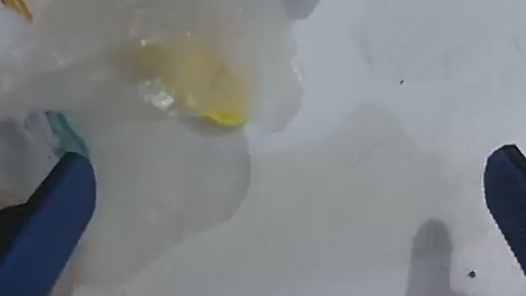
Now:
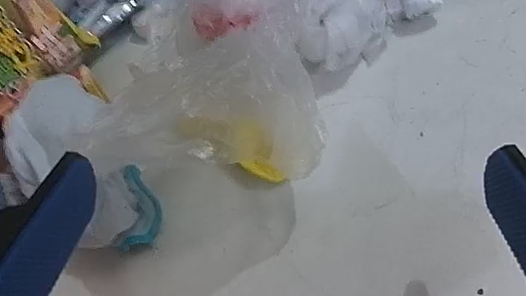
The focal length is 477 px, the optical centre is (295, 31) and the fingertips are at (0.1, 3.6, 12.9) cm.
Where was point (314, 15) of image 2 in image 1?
out of view
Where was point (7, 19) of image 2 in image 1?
out of view
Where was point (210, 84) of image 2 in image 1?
[166, 7]
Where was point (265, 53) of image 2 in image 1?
out of view
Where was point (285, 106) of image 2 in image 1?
[255, 39]
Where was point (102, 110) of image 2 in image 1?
[23, 31]
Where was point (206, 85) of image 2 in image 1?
[162, 9]
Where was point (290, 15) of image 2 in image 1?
out of view
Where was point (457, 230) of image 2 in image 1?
[440, 200]
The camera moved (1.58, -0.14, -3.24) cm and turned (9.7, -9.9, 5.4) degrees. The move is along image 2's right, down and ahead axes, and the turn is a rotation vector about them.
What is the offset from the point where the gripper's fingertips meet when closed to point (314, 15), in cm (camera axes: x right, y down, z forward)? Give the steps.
Match in image 1: out of view, so can't triangulate
Estimated depth: about 20.5 cm
Right of the camera = (x - centre x) * depth / focal length = (314 - 295) * 20.5 / 477 = 0.8 cm
Down from the camera = (y - centre y) * depth / focal length = (15 - 31) * 20.5 / 477 = -0.7 cm
From the fingertips = (right, down, depth) - fingertips = (0.8, -0.7, 20.5) - (0.1, 3.6, 12.9) = (0.7, -4.3, 7.6) cm
Between the fingers? no
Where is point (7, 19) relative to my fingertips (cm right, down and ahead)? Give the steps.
Match in image 1: out of view, so can't triangulate
Estimated depth: about 19.2 cm
Right of the camera: about -13.4 cm
Down from the camera: about -0.5 cm
From the fingertips = (right, down, depth) - fingertips = (-13.4, -0.5, 19.2) - (0.1, 3.6, 12.9) = (-13.5, -4.1, 6.3) cm
Between the fingers? no
